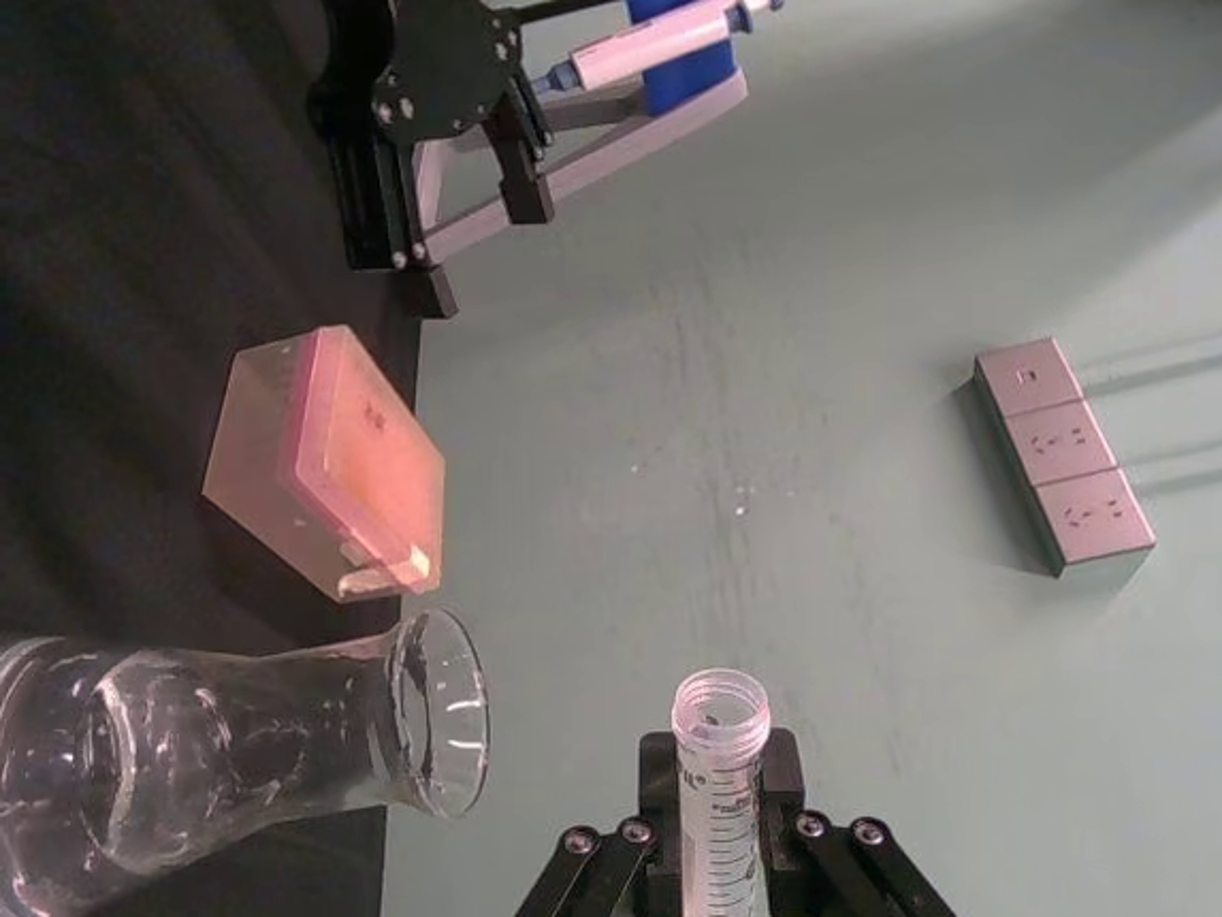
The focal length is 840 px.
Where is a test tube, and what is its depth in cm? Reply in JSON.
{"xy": [717, 790], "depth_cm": 14.6}
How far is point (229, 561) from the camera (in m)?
0.350
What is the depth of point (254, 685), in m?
0.171
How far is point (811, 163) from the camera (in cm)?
112.9
